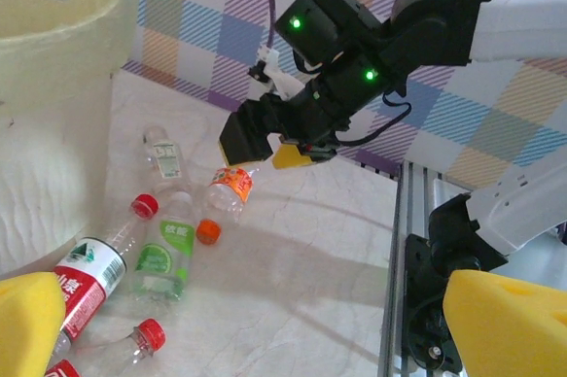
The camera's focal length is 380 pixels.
- How far apart are the fingertips and the red-and-white bottle at pixel x=90, y=272?
- 34.3cm.
